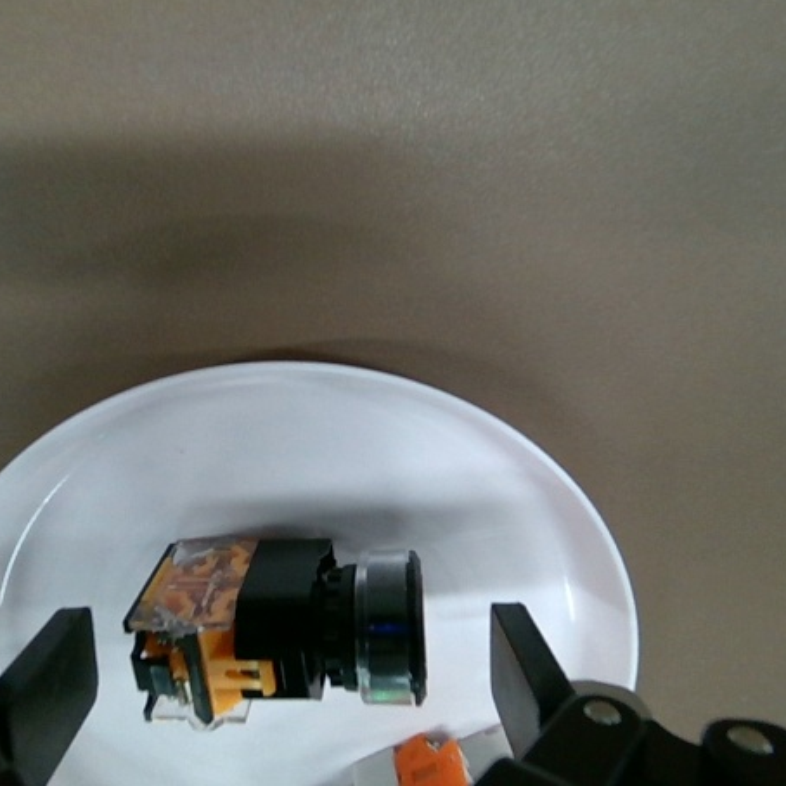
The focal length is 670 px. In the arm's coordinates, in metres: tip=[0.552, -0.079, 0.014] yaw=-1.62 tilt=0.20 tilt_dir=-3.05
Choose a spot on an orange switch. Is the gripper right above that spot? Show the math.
Orange switch: at (281, 631)
Spot straight below the gripper: (292, 617)
Offset right in the image ≈ -0.001 m
Offset up in the image ≈ 0.007 m (as if seen from straight overhead; perspective puts the point's pixel below the landing spot)
Image right, in the arm's axes = (cos(yaw), sin(yaw)) = (cos(-1.62), sin(-1.62)) = (-0.049, -0.999)
Image up, in the arm's axes = (-sin(yaw), cos(yaw)) = (0.999, -0.049)
Move = offset right × image right + offset up × image up = -0.001 × (-0.049, -0.999) + 0.007 × (0.999, -0.049) = (0.007, 0.001) m
Goal = tip + move = (0.552, -0.079) + (0.007, 0.001) = (0.559, -0.078) m
Length of the move = √(0.007² + 0.001²) = 0.007 m
Lined up (within 0.02 m)? 0.007 < 0.02, so yes
